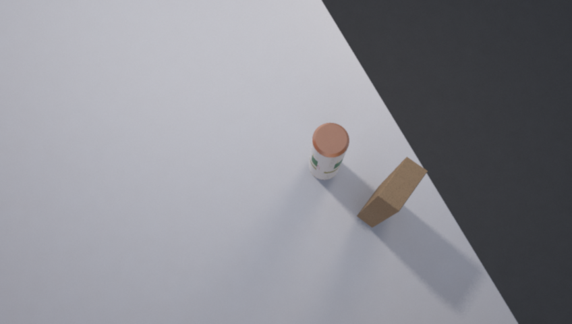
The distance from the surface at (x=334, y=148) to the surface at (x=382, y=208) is 105 mm.
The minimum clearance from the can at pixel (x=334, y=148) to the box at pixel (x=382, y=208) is 70 mm.
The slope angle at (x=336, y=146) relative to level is 0 deg.
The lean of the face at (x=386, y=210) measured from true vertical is 0 deg.
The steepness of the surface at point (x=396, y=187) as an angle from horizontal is 0 deg.
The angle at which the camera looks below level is 73 deg.
